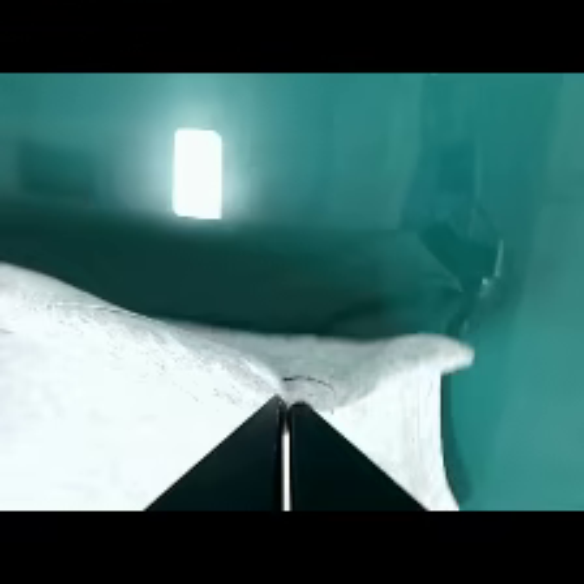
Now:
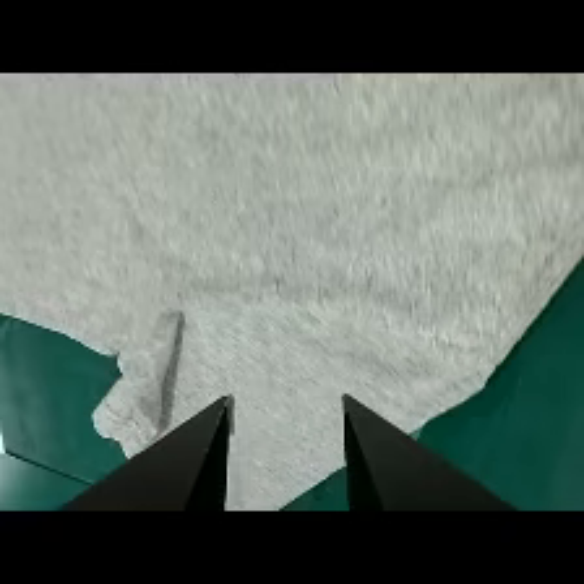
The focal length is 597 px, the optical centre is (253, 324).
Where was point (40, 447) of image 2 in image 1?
out of view
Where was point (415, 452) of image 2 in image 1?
on the gripper
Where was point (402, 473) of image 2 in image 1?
on the gripper
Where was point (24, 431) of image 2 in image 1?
out of view
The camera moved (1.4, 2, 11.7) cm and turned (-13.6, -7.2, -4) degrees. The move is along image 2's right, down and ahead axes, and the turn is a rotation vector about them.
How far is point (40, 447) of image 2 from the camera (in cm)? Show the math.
Same point in image 1: out of view, so can't triangulate
Depth ≈ 48.8 cm
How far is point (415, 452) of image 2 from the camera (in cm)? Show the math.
Same point in image 1: it moves with the camera, so can't triangulate
Depth ≈ 13.2 cm
